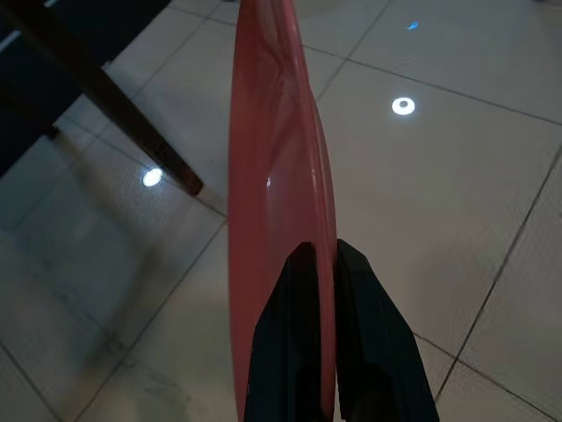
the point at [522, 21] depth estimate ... 0.898 m
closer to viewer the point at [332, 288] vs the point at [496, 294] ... the point at [332, 288]
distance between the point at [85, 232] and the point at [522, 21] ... 1.239 m
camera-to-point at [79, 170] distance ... 1.043 m
